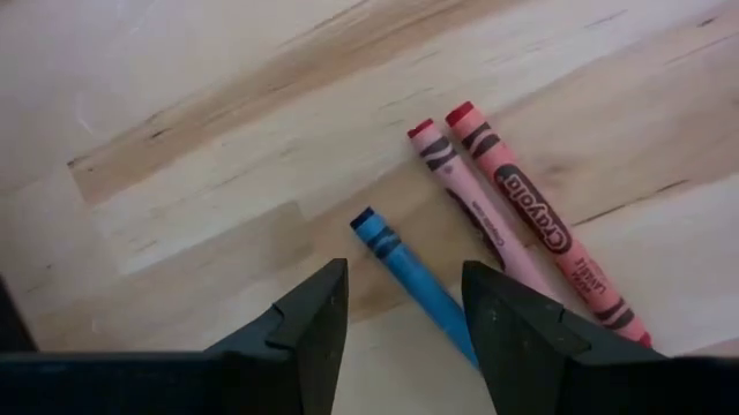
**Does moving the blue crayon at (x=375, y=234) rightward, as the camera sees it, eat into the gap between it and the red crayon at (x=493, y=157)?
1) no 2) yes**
2

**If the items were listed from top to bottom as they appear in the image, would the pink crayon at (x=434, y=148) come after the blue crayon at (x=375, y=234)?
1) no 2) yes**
1

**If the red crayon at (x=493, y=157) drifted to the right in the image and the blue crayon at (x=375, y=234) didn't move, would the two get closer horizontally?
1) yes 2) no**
2

